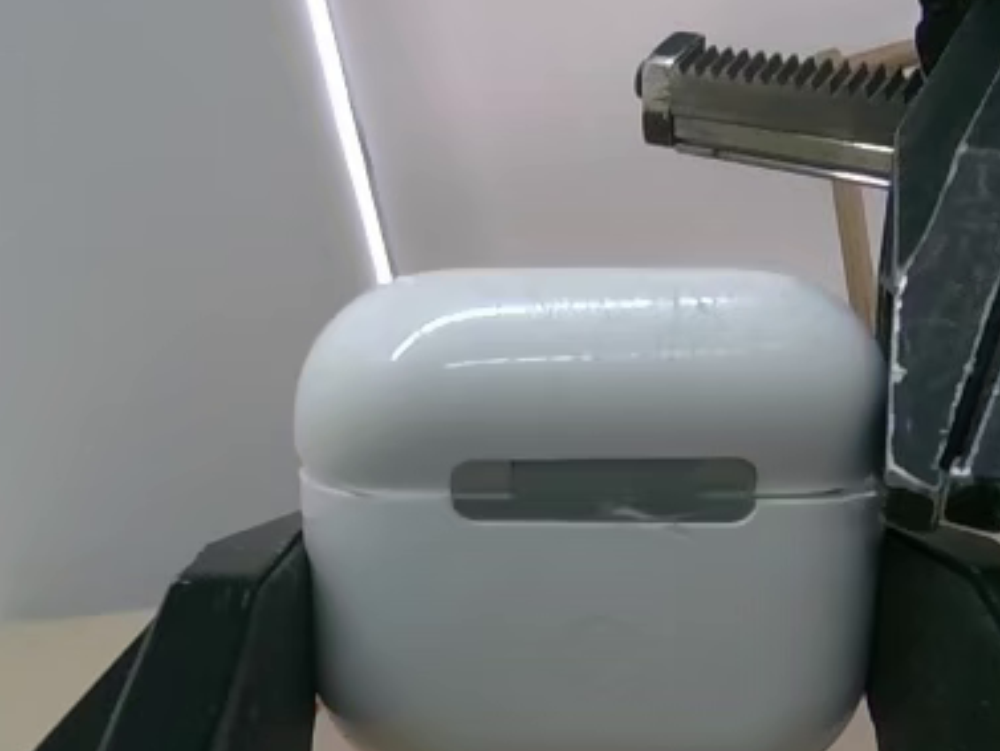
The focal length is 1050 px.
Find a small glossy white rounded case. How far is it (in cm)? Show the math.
Location: (592, 500)
Edges: (306, 529), (879, 529)
Size in the image = 879 − 306 = 573 px
True size ≈ 4.7 cm
Depth = focal length × true size / size in the image = 1050 × 4.7 / 573 = 8.6 cm
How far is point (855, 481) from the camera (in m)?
0.080
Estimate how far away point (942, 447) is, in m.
0.077
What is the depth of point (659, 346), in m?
0.079
